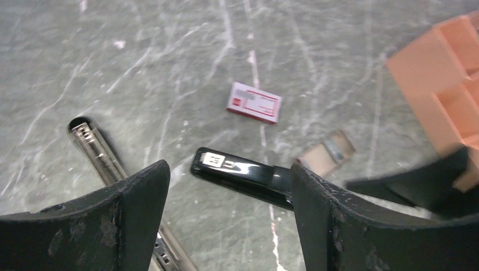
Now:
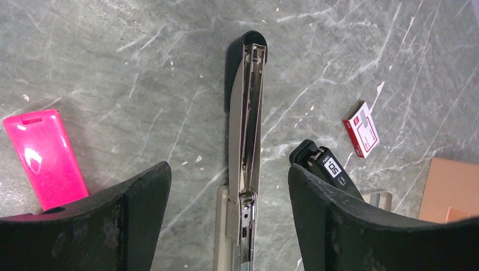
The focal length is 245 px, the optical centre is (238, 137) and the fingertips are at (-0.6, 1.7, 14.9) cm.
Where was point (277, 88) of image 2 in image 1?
[139, 133]
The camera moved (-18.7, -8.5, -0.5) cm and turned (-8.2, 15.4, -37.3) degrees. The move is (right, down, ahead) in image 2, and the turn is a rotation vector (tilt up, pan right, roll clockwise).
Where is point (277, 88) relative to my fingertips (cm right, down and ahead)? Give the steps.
Match in image 1: (139, 133)
Lens distortion: small
With the camera's turn undone = (139, 133) rotated by (8.2, -15.4, 37.3) degrees = (92, 2)
Disparity in x = 92 - 277 = -185 px
Pixels from centre = 92 - 238 = -146 px
Depth = (focal length * move right - pixels from centre * move ahead) / disparity = (245 * (-18.7) - (-146) * (-0.5)) / (-185) = (-4581.5 - 73) / (-185) = -4654.5 / (-185) = 25.2 cm
Right of the camera = (x - centre x) * depth / focal length = (277 - 238) * 25.2 / 245 = 4.0 cm
Down from the camera = (y - centre y) * depth / focal length = (88 - 137) * 25.2 / 245 = -5.0 cm
From the fingertips = (right, down, depth) - fingertips = (4.0, -5.0, 25.2) - (-0.6, 1.7, 14.9) = (4.6, -6.7, 10.3) cm
Between the fingers? no
